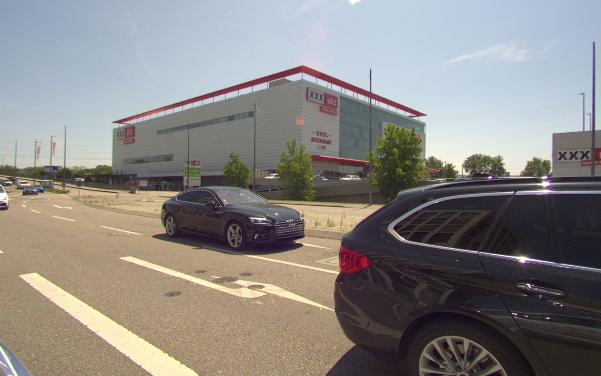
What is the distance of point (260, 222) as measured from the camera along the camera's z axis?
7.49 m

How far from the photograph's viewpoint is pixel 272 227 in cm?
753

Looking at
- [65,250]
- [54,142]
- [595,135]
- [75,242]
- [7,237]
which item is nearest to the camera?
[65,250]

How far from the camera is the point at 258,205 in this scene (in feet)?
26.9

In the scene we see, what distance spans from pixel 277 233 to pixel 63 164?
6563 centimetres

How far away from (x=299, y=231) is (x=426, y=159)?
97.7ft

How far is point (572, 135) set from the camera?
30505 mm

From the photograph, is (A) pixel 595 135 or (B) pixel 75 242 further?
(A) pixel 595 135

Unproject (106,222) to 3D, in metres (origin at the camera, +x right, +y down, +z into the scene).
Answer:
(-7.85, 1.34, 13.94)

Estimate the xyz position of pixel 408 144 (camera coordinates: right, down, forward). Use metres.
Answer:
(10.30, -4.02, 34.13)

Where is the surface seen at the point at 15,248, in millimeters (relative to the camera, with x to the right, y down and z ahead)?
(-6561, 1359, 7858)

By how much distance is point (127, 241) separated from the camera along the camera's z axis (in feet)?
29.7

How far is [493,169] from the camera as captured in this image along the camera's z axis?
105 inches

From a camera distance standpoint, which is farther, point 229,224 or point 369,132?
point 369,132

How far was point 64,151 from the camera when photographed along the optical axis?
59.0m

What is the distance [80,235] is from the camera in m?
9.80

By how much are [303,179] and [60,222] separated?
30194mm

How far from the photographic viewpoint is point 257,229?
24.4ft

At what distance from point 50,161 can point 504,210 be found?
87895 mm

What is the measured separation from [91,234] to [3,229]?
139 inches

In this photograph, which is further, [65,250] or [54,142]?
[54,142]

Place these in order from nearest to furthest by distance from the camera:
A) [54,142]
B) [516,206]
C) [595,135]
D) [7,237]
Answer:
[516,206] < [7,237] < [595,135] < [54,142]

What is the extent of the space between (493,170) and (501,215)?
79 cm
